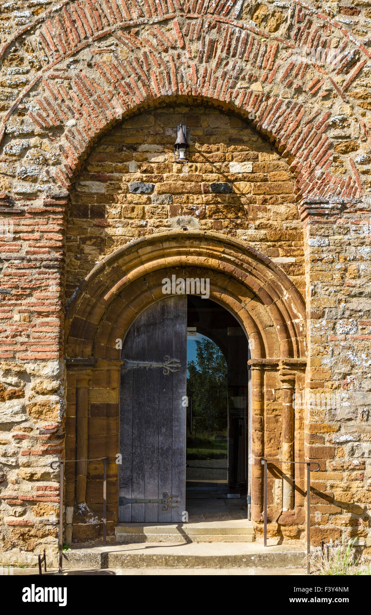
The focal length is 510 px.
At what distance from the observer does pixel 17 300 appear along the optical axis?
472 cm

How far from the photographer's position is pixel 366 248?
189 inches

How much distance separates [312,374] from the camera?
4.72 meters

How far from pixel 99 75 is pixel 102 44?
12.2 inches

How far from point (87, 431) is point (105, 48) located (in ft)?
12.1

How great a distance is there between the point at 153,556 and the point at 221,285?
8.60 ft

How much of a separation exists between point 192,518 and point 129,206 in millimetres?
3287

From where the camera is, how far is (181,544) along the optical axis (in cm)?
487

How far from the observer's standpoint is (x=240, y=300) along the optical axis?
509 centimetres

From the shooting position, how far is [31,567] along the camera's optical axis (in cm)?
452

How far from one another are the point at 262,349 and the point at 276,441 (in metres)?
0.90

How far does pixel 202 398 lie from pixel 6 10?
9.38 meters

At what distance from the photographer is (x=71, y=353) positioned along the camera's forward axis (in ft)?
16.0

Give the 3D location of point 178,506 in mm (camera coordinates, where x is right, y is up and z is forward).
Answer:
(-72, -2019, 5129)

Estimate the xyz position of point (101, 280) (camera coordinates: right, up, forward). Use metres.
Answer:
(-0.82, 0.26, 4.95)

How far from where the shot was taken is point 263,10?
491 centimetres

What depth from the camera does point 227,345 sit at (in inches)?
350

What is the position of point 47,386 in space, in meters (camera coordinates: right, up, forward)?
(-1.28, -0.73, 4.68)
